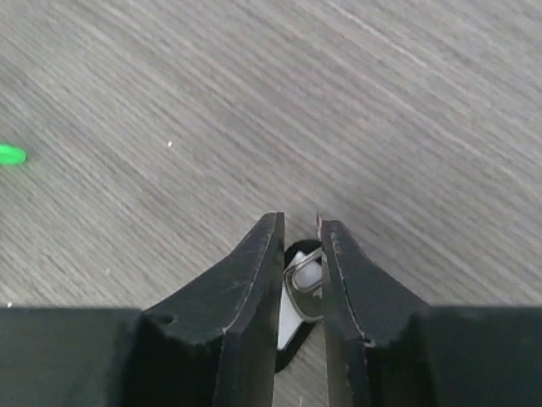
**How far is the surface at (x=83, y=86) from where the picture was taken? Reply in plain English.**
It's about 19.3 centimetres away.

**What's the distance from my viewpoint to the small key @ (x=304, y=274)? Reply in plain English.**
Roughly 17.0 centimetres from the viewpoint.

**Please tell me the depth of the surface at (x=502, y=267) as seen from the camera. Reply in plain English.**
The depth is 16.2 centimetres.

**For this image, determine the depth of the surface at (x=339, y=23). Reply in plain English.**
18.5 centimetres or so.

